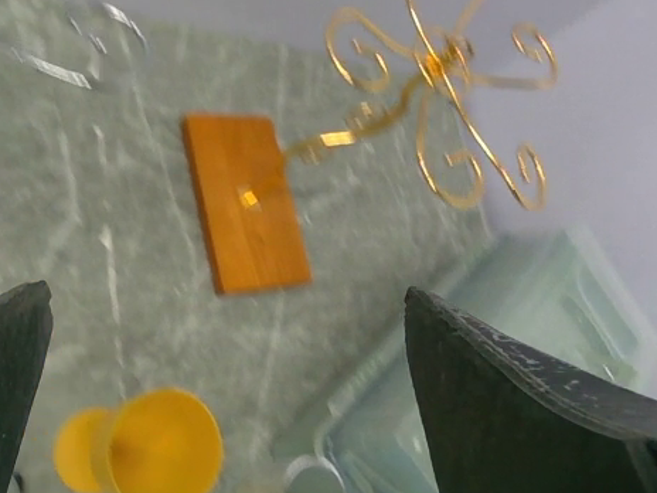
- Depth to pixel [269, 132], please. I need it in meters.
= 0.750
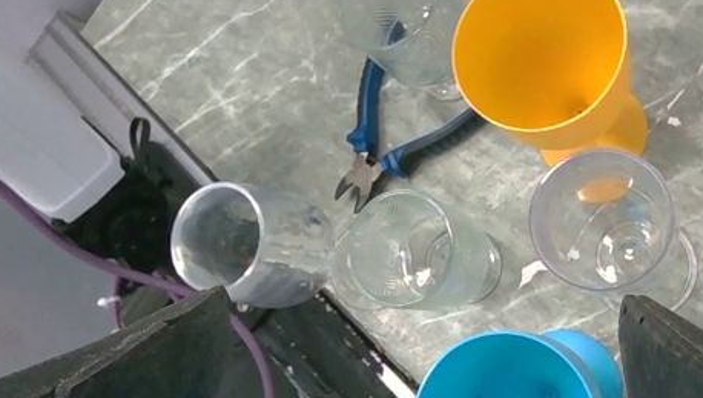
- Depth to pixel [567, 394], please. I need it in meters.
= 0.368
